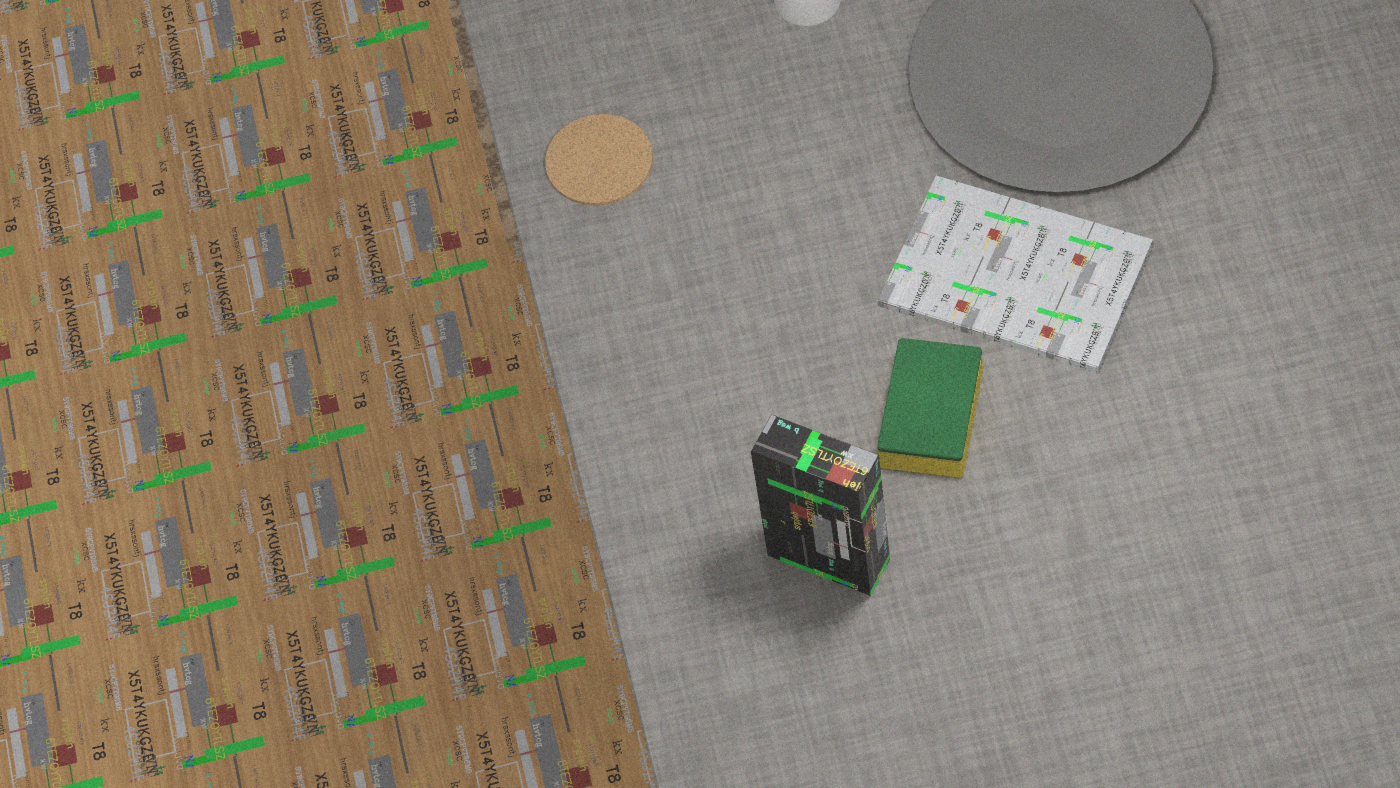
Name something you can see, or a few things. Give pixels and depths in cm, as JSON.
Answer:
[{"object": "sponge", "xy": [930, 407], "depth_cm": 324.0}, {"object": "plate", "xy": [1060, 86], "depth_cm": 343.1}]

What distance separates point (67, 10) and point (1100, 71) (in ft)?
5.120

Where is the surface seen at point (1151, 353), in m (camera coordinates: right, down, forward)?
(0.380, -0.034, 3.287)

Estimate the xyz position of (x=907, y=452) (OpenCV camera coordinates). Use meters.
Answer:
(0.171, 0.048, 3.221)

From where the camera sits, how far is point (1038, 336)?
3294mm

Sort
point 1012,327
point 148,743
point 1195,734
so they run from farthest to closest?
1. point 148,743
2. point 1012,327
3. point 1195,734

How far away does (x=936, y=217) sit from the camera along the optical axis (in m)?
3.365

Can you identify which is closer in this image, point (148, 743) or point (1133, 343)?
point (1133, 343)

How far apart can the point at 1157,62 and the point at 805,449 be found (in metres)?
0.587

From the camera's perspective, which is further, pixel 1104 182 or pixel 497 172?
pixel 497 172

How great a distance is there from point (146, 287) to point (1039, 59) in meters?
1.283

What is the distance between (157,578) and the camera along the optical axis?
13.575 feet

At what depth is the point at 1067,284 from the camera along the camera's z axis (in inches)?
130.62

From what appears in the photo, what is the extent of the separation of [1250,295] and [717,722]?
0.593m

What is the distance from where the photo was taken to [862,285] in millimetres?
3348

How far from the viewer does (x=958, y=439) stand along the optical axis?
322.1 cm

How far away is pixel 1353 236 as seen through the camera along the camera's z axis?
131.01 inches

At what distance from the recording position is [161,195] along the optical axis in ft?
14.415
